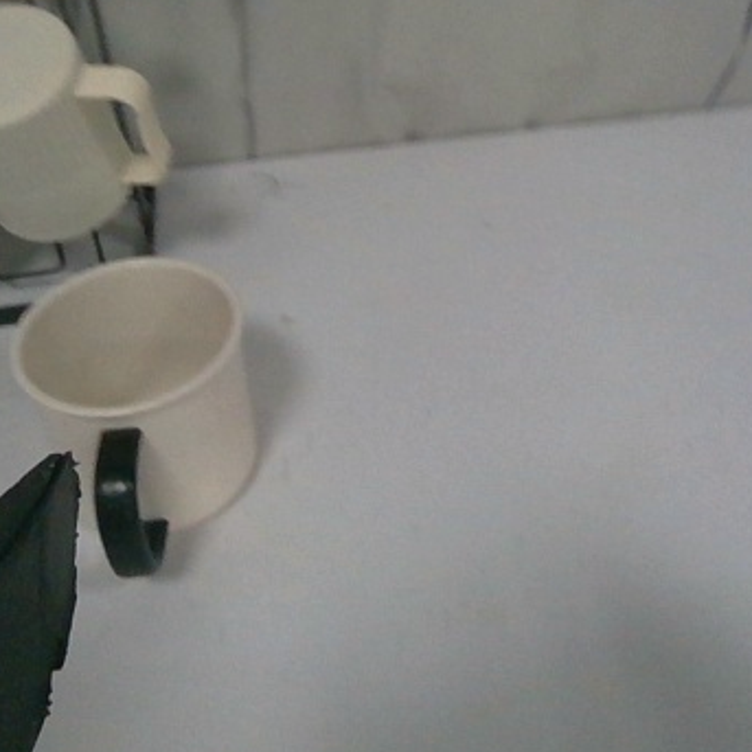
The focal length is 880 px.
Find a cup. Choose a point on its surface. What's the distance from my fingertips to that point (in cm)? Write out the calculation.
Where the fingertips would meet: at (396, 458), depth ≈ 10.0 cm
Cup: at (130, 351), depth ≈ 42.4 cm
Ahead = object depth − fingertip depth = 42.4 − 10.0 = 32.4 cm
Right of the fingertips ≈ -10.4 cm
Down from the fingertips ≈ 2.1 cm
Total distance = √(ahead² + right² + down²) = √(32.4² + (-10.4)² + 2.1²) = 34.1 cm
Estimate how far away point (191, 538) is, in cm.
37.9
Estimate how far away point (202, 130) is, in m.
0.600
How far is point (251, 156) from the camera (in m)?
0.624
